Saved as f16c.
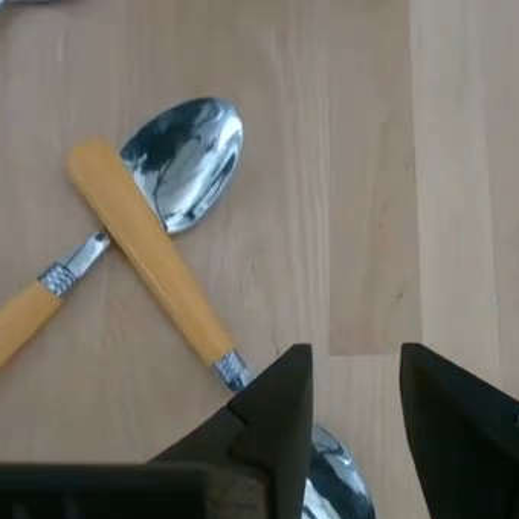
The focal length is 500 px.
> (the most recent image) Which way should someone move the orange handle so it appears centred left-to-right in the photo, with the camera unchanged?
right
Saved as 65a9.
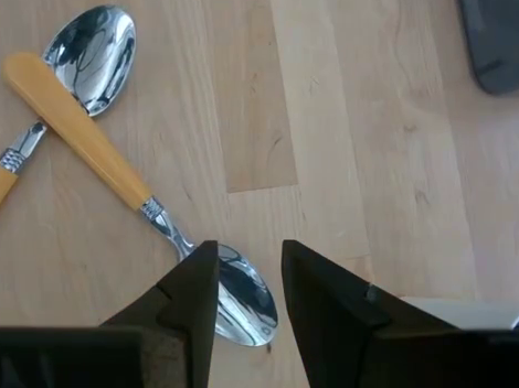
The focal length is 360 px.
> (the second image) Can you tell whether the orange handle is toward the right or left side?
left
